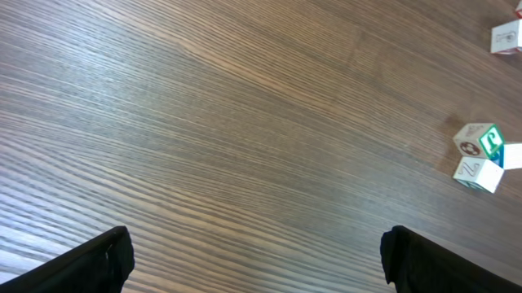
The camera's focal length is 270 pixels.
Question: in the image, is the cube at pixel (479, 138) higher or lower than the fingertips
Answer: higher

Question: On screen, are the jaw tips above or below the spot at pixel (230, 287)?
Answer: above

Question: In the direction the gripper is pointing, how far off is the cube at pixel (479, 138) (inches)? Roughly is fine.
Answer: 8

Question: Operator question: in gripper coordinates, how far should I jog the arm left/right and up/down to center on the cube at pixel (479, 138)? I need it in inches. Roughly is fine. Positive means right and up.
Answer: (9, -2)

